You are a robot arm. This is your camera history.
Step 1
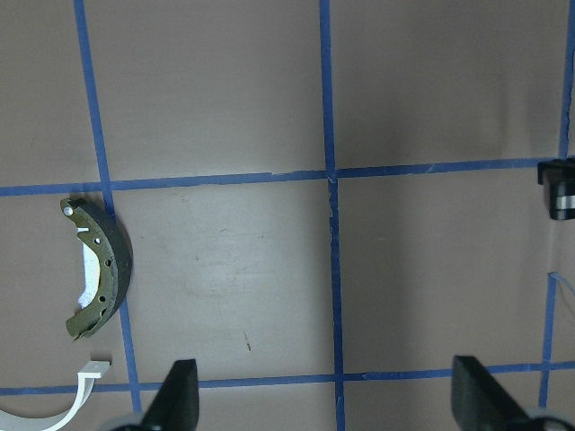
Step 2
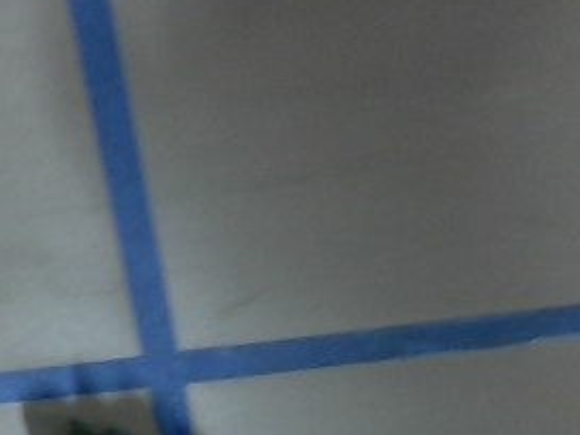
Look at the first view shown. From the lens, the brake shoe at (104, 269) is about 443mm away.
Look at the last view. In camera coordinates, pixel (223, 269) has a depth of 259mm.
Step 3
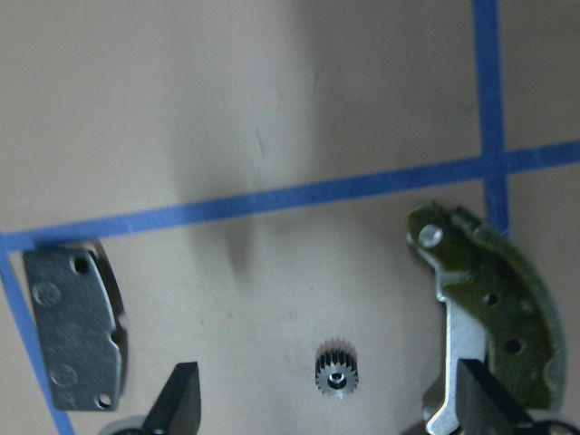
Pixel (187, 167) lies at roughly 195mm from the camera.
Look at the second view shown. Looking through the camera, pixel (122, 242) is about 254mm away.
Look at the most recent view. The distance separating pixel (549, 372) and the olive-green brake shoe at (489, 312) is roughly 34mm.
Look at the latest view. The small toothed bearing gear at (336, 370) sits 210mm from the camera.
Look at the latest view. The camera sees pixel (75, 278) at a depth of 202mm.
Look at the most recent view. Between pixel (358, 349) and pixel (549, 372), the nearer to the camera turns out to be pixel (549, 372).
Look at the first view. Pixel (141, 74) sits 421mm from the camera.
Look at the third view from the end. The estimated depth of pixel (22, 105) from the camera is 428mm.
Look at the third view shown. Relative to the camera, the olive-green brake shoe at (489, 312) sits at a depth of 186mm.
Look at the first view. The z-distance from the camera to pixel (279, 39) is 414mm.
